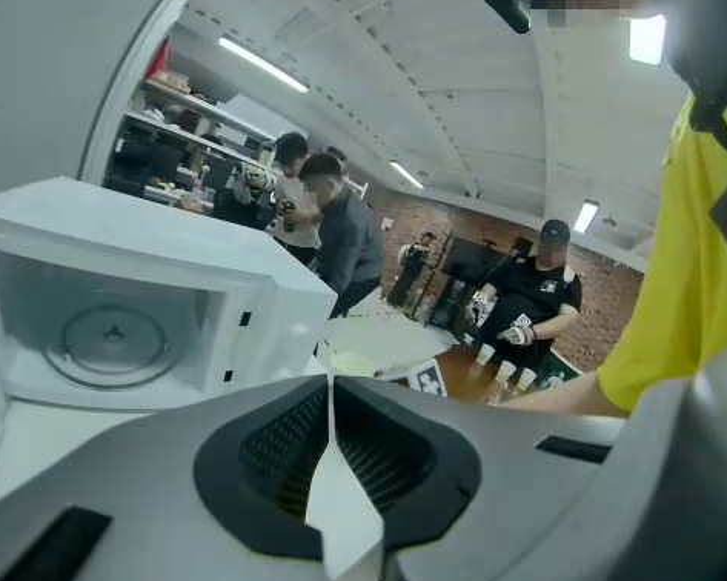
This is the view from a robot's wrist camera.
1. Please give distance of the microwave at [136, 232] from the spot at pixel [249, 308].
0.167 metres
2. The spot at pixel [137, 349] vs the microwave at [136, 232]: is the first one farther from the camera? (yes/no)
Yes
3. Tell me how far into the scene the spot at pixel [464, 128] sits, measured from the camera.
2.439 metres
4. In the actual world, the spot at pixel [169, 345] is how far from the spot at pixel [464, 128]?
3.435 metres
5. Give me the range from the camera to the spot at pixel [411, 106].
2.187 metres
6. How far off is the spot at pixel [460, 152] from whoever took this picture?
3.141 metres
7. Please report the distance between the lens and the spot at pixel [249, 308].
0.278 metres
